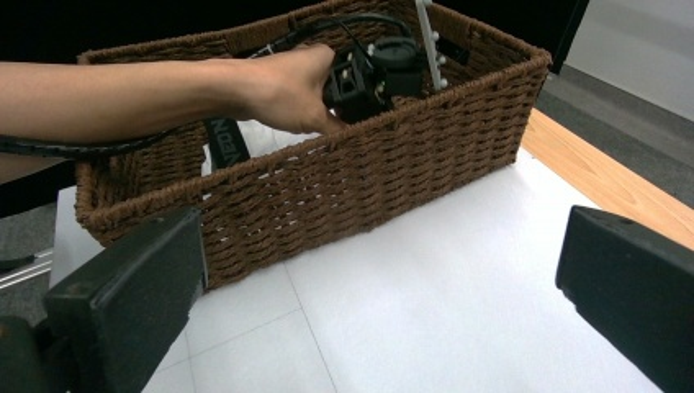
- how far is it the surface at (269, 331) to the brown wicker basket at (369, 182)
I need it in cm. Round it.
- 14 cm.
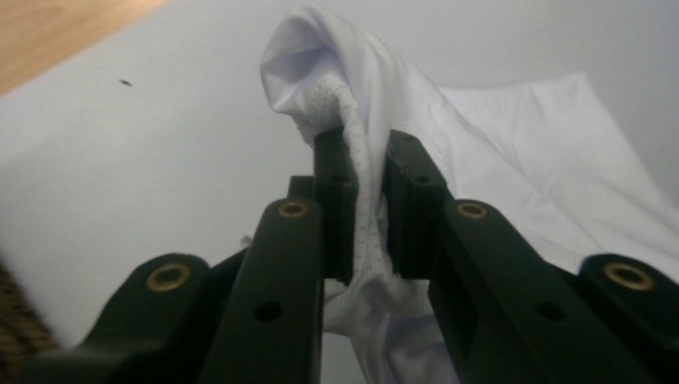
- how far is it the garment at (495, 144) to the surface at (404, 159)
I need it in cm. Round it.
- 12 cm.
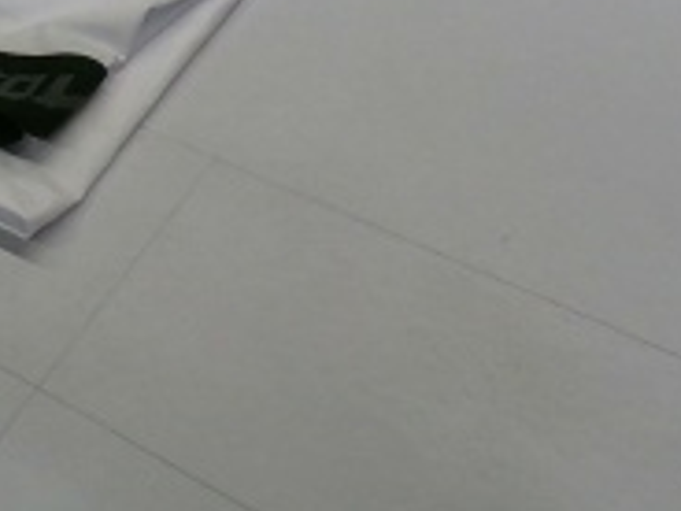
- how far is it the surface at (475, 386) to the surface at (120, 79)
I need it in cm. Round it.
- 15 cm.
